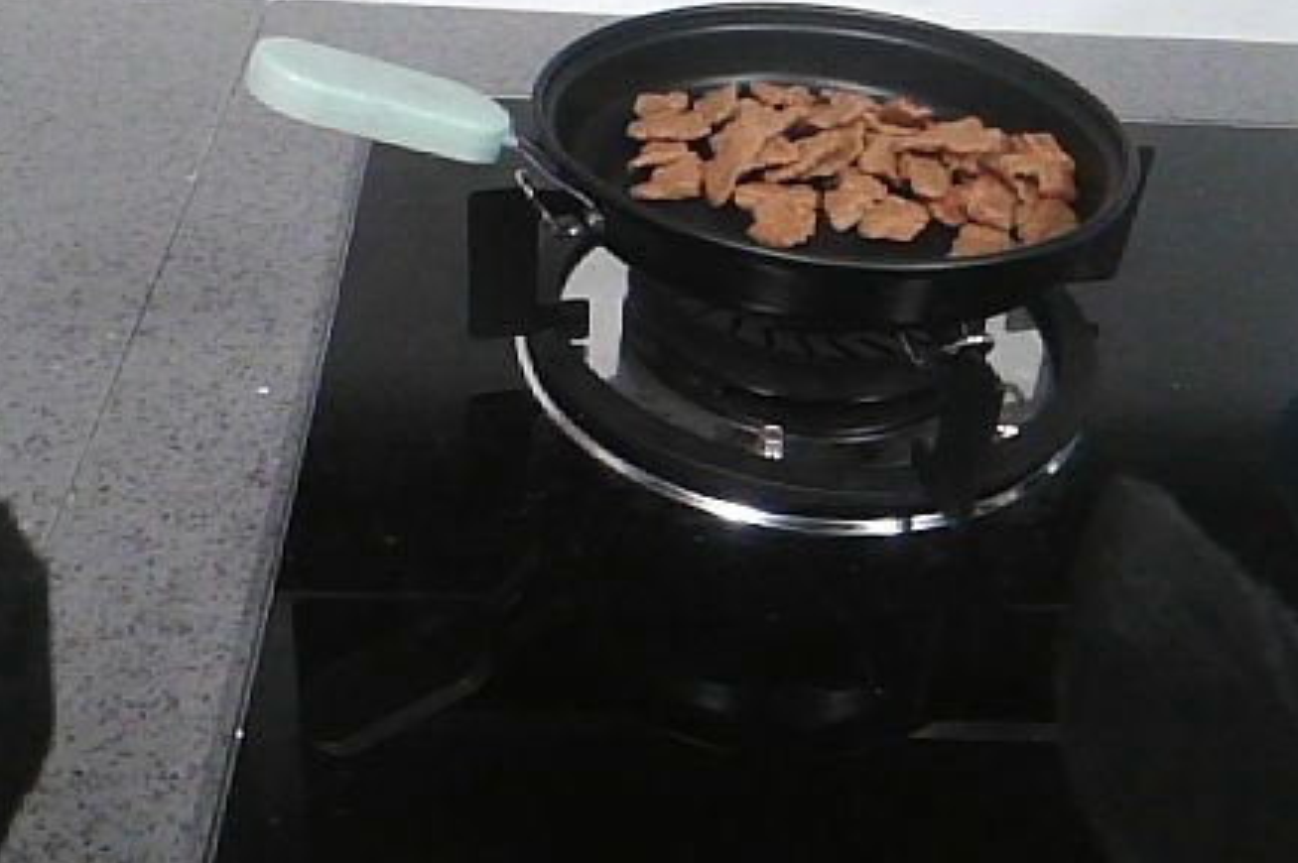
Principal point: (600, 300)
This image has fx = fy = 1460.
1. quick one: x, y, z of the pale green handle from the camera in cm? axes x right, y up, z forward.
(-6.5, 5.0, 34.2)
